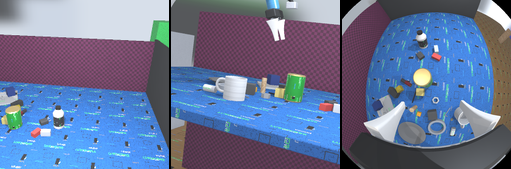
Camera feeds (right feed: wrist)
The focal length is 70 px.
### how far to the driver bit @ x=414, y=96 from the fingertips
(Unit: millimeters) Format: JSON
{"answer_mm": 255}

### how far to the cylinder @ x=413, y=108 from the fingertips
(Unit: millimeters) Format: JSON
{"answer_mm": 204}

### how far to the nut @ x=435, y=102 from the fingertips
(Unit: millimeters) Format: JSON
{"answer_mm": 225}

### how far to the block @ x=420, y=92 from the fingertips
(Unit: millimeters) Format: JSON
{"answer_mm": 210}

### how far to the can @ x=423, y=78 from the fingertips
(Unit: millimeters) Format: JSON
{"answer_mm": 151}

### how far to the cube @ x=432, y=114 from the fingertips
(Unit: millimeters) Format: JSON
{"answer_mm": 211}

